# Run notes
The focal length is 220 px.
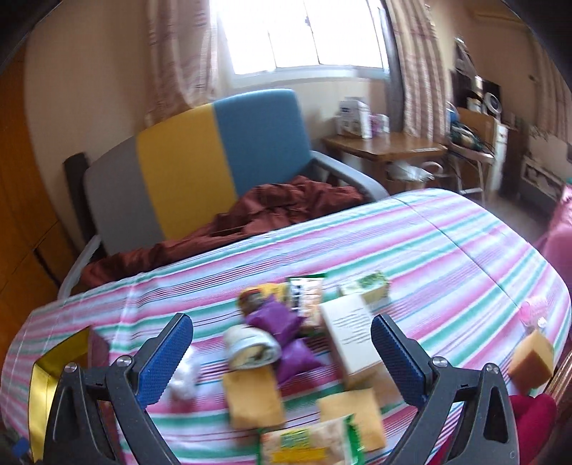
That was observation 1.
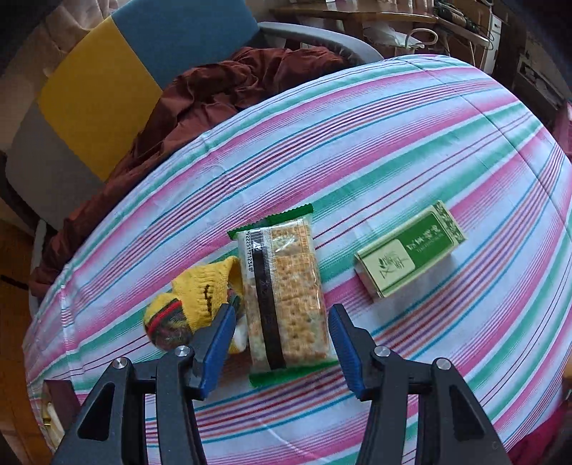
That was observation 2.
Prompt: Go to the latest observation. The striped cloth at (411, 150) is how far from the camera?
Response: 15.6 cm

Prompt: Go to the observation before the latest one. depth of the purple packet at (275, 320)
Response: 24.6 cm

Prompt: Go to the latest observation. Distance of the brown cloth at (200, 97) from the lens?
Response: 29.9 cm

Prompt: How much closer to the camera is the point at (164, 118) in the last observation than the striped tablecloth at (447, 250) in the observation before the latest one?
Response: 5.9 cm

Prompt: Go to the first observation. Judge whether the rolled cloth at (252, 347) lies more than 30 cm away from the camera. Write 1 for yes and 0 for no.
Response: 0

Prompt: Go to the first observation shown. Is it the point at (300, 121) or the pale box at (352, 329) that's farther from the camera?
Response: the point at (300, 121)

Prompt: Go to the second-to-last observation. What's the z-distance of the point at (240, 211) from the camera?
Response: 59.5 cm

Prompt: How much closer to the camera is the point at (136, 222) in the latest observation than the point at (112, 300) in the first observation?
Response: 18.9 cm

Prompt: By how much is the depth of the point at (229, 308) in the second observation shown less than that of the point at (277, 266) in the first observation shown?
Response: 28.9 cm

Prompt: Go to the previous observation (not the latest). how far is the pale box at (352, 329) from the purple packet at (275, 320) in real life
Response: 8.8 cm

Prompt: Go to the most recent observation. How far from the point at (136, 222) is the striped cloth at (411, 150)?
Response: 28.4 cm

